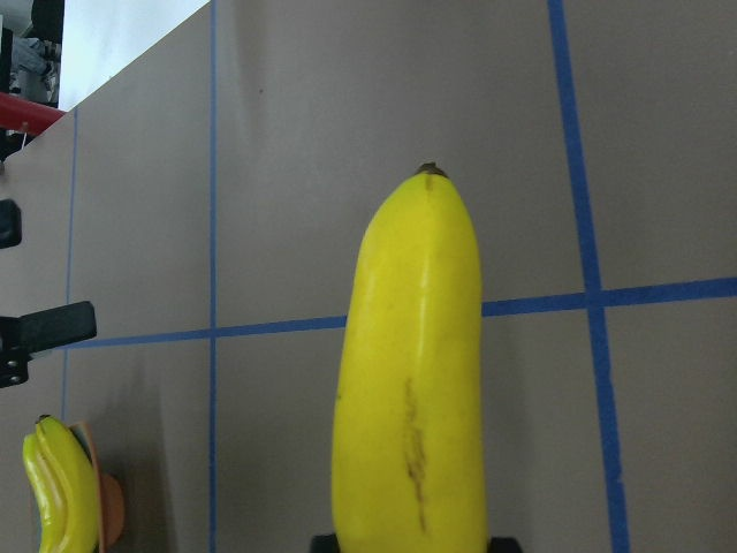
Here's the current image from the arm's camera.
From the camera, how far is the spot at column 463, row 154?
~390 mm
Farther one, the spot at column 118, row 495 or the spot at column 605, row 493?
the spot at column 118, row 495
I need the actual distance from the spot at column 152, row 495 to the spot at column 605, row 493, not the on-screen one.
~524 mm
